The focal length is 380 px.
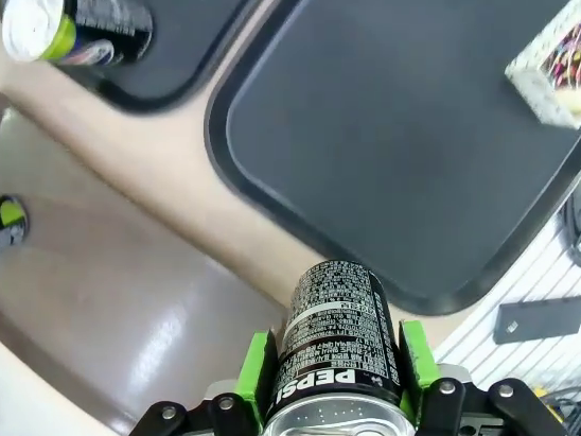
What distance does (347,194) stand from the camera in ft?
0.930

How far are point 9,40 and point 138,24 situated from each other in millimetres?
98

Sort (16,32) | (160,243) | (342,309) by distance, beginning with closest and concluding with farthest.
1. (342,309)
2. (16,32)
3. (160,243)

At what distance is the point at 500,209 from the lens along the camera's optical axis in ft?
0.895

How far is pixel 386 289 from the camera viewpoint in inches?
11.86

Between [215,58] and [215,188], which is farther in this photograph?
[215,188]

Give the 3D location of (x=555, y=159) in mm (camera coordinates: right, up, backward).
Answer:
(211, 49, -254)

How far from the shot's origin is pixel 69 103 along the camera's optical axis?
0.288 metres

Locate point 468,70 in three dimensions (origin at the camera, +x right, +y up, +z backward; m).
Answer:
(0.127, 0.108, -0.244)

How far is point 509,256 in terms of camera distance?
278 millimetres

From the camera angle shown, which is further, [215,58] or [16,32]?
[215,58]

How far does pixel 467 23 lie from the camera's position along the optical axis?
0.762ft

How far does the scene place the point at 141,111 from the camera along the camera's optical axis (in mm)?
281

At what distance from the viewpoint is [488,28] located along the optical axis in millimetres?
231

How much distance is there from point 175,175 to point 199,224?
0.044m

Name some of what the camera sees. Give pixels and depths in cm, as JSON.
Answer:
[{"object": "Pepsi can", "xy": [334, 370], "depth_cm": 10.2}]

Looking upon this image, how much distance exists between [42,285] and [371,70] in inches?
14.88

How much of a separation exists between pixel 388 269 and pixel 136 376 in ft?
0.934
